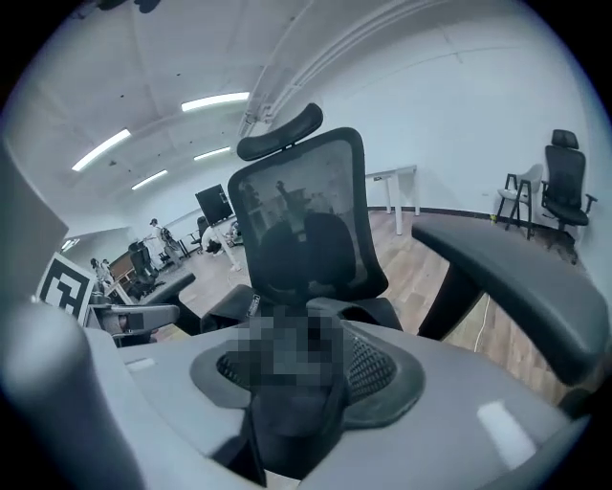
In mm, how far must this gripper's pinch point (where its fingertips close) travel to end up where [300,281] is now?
387

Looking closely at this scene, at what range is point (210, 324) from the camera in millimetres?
239

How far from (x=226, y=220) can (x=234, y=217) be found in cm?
12.4

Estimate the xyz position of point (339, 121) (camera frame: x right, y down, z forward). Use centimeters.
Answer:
(63.8, -237.4, 218.9)

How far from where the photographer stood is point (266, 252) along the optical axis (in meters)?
0.495

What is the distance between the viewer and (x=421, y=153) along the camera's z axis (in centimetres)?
150.4

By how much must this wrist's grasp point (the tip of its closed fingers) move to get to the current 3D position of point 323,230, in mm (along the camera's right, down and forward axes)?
(61, -104, 330)

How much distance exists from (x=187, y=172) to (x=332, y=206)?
20.037 ft

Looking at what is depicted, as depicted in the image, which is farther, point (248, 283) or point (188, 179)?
point (188, 179)

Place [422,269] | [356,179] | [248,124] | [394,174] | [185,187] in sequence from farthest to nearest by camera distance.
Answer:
[185,187], [248,124], [394,174], [422,269], [356,179]

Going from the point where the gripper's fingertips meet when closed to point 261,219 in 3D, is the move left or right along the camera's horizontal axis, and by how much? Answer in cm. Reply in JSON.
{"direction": "left", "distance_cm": 15.2}

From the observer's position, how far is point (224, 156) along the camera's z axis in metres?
4.636

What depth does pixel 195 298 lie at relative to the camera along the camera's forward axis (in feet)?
5.570

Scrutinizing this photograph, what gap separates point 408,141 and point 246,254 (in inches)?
98.98

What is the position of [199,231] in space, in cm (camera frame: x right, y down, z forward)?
(-355.9, -52.5, 418.0)

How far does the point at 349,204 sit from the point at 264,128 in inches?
191.38

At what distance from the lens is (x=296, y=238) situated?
1.522ft

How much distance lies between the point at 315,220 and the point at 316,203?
55 millimetres

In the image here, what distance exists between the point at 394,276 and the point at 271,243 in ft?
3.410

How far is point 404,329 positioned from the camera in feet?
2.165

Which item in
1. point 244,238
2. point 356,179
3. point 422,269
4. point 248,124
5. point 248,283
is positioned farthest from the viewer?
point 248,124

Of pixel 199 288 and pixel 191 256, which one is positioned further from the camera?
pixel 191 256

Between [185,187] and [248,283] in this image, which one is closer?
[248,283]

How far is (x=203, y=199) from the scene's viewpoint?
1669mm

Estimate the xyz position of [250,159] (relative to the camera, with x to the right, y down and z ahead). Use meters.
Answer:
(-0.222, -0.346, 0.501)

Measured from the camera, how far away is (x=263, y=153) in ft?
1.615

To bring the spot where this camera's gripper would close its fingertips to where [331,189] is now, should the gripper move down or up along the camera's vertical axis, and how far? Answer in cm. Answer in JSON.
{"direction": "up", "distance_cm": 23.4}
